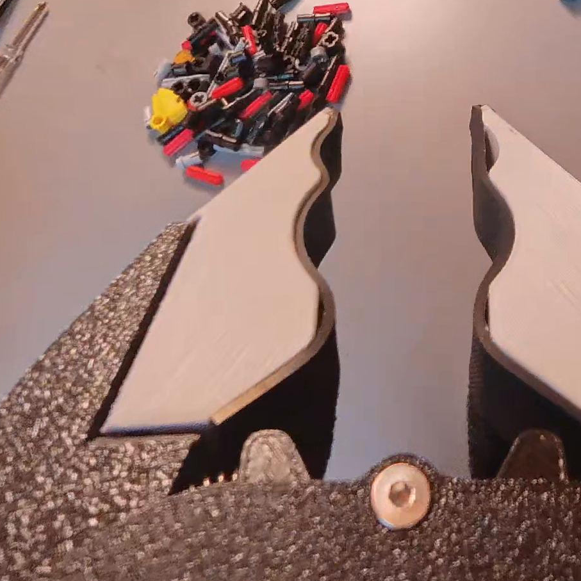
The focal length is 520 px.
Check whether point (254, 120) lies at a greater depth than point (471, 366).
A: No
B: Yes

B: Yes

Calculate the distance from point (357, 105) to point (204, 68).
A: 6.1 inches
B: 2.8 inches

B: 2.8 inches

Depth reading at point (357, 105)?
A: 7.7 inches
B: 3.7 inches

A: 7.7 inches

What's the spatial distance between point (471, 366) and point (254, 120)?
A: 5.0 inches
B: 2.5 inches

A: 5.0 inches

